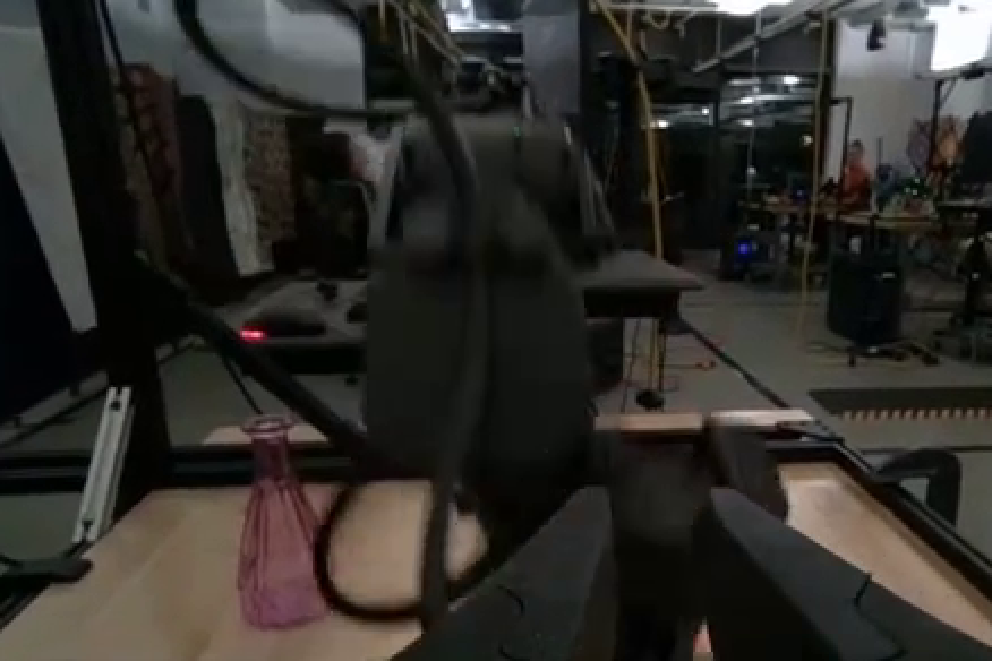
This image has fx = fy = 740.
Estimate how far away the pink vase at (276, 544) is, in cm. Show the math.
True size ≈ 15.2 cm
Endpoints: (264, 417), (285, 626)
Size in pixels = √((285 - 264)² + (626 - 417)²) = 210 px
Distance from the camera = focal length × true size / size in pixels = 740 × 15.2 / 210 = 53.6 cm
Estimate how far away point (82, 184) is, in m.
0.635
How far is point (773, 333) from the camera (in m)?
4.899
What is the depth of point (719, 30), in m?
5.325
